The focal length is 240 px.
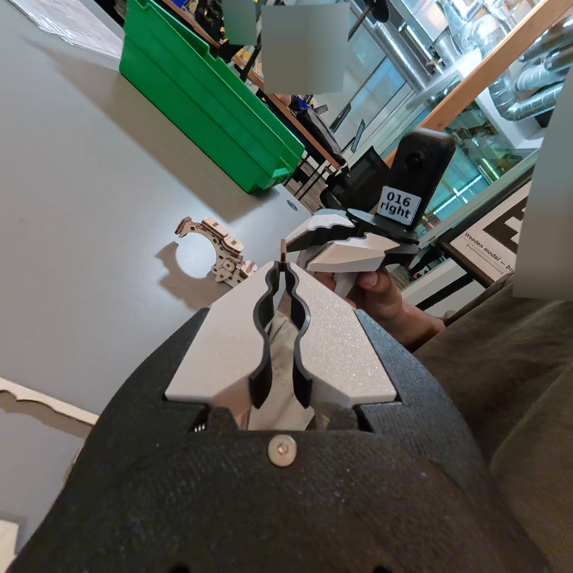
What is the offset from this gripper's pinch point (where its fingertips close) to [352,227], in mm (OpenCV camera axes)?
(58, -37, 56)

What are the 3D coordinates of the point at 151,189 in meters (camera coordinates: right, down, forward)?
(-0.140, -0.100, 0.249)

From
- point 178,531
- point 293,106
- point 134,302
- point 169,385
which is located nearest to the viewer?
point 178,531

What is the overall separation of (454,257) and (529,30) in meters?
2.708

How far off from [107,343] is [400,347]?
15.2 centimetres

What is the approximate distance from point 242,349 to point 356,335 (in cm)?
3.9

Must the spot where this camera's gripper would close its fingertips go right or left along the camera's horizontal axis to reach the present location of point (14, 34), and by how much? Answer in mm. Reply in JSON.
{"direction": "left", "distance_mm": 289}

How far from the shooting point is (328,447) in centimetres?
5.1

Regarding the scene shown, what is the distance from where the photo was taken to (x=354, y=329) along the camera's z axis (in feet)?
0.283

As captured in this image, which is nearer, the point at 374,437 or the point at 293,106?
the point at 374,437

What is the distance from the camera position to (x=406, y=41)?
4.247m

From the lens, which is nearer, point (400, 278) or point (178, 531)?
point (178, 531)

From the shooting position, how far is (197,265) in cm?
22.6

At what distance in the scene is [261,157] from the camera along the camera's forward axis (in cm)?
38.2

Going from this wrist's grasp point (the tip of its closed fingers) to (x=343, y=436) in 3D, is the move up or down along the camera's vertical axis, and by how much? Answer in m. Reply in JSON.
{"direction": "down", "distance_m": 0.047}

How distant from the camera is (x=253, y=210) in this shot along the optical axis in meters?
0.398

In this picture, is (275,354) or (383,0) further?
(383,0)

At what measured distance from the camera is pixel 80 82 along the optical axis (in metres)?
0.284

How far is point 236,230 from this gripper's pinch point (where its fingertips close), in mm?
185

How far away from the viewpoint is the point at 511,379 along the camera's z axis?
0.203 m

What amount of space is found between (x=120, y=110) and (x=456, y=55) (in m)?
5.489

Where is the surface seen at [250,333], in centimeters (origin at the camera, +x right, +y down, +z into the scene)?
(-1.2, 1.6, 8.4)

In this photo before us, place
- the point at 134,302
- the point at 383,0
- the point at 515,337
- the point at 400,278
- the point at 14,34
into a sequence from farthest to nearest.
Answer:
1. the point at 400,278
2. the point at 383,0
3. the point at 14,34
4. the point at 515,337
5. the point at 134,302

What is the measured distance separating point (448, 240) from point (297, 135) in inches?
51.35

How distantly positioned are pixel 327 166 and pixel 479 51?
318.1 cm

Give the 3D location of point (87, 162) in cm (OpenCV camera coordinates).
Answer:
(-17.7, -11.0, 21.3)

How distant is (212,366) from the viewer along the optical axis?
0.072 meters
